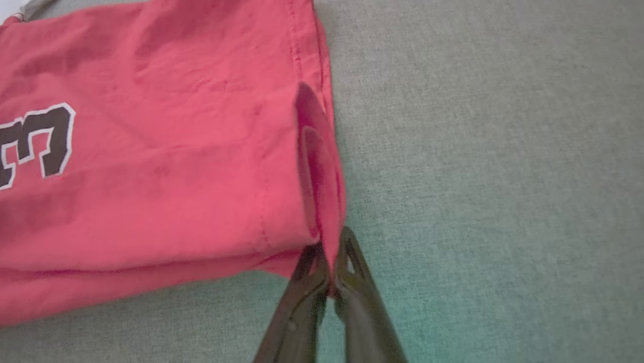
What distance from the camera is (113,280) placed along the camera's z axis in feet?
0.393

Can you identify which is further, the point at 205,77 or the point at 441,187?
the point at 205,77

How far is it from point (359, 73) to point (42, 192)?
17.1 cm

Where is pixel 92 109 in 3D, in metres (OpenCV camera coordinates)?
(-0.127, -0.040, 0.164)

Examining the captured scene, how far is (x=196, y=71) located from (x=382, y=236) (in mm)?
138

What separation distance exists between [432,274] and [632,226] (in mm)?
90

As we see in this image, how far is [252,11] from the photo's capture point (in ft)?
0.595

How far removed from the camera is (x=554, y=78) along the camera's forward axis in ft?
0.530

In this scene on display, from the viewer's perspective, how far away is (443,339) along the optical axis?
118 millimetres

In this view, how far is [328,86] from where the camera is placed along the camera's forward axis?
0.559 ft

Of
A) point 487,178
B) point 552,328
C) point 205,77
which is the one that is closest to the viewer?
point 552,328

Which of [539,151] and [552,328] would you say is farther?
[539,151]

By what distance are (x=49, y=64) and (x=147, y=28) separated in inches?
2.56

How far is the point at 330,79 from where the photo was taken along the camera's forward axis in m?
0.174

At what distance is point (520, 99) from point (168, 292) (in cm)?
20.5

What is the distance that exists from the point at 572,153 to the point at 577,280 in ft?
0.201

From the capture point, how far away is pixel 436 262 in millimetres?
130

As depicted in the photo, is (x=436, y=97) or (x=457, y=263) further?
(x=436, y=97)

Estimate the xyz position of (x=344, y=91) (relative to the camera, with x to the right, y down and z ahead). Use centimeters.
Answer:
(1.3, -5.2, 17.4)

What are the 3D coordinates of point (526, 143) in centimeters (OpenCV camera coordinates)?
(10.2, -1.9, 14.7)

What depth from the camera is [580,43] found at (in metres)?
0.171

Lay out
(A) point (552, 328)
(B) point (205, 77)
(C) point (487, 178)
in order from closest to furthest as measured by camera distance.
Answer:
(A) point (552, 328) → (C) point (487, 178) → (B) point (205, 77)

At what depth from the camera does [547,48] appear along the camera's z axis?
0.172 m
